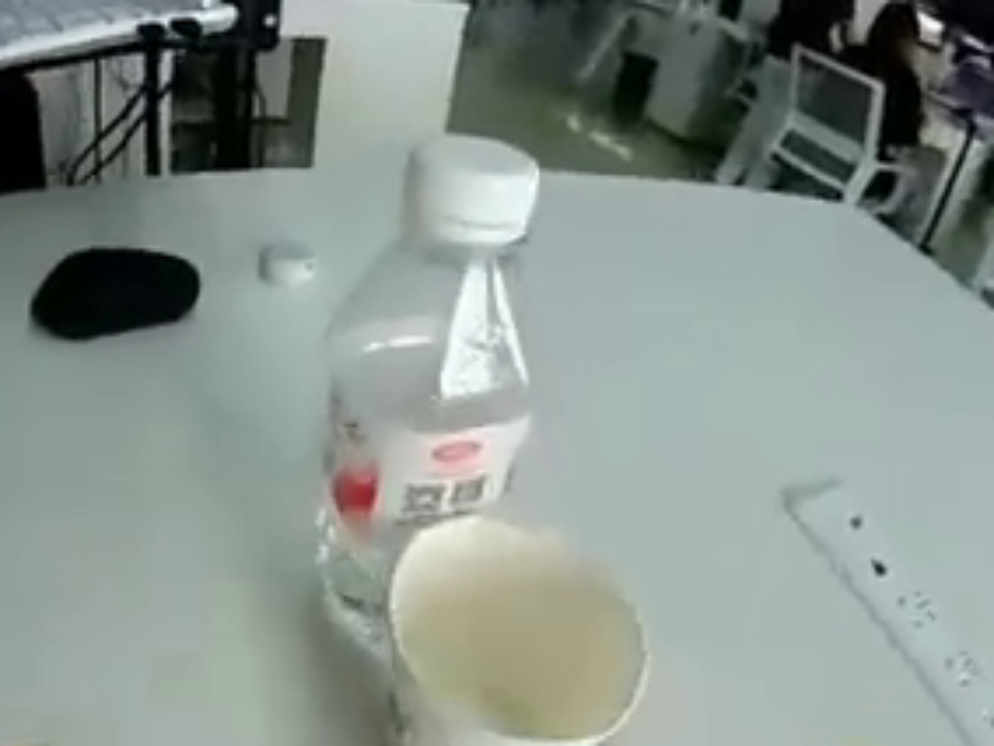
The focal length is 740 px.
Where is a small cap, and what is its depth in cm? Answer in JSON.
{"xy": [467, 183], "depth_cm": 16.0}
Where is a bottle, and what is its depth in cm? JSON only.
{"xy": [421, 348], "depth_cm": 18.2}
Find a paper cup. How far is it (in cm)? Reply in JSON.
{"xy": [523, 656], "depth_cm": 21.2}
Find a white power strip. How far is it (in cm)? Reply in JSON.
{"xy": [841, 523], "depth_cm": 35.3}
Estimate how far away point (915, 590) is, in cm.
32.2
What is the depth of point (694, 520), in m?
0.341
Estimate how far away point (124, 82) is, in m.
1.512
